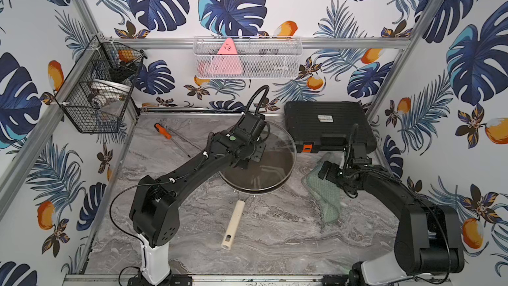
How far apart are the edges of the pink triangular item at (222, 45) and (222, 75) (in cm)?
10.6
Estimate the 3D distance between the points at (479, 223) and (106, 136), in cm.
129.8
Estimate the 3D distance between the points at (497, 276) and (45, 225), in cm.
121.6
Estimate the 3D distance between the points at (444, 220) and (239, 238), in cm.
58.7
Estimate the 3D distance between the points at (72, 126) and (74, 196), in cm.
24.6
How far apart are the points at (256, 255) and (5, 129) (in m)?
0.776
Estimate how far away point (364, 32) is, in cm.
93.8
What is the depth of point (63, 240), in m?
0.775
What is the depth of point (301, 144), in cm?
105.0
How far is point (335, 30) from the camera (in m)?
0.930
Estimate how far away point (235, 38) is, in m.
0.943
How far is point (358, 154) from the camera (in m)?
0.737
